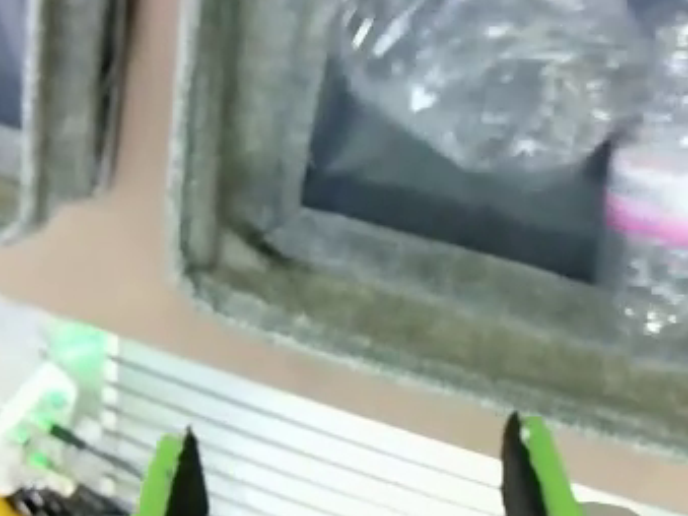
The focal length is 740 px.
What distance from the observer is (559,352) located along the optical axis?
1.127ft

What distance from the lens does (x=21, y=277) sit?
0.436 metres

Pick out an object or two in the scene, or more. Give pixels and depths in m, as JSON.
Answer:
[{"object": "container", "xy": [498, 41], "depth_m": 0.288}, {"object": "bottle", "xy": [680, 183], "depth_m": 0.276}]

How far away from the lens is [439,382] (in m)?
0.303

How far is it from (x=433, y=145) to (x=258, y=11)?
3.86 inches

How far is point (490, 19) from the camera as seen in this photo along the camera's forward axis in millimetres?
294

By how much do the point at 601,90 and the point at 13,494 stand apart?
2.343 ft

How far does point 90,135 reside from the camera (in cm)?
34.4

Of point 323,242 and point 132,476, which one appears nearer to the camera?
point 323,242

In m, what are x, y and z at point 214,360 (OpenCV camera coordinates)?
(-0.075, 0.059, 0.424)

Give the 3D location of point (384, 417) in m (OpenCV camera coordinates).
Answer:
(0.023, 0.090, 0.416)

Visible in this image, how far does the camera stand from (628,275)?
30.1 centimetres

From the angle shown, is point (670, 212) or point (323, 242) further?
point (323, 242)

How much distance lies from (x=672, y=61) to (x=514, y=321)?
0.486 feet

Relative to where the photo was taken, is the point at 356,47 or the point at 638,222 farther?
the point at 356,47

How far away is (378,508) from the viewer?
0.615 meters

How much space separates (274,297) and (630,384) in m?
0.170

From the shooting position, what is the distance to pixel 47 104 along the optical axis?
29.7cm
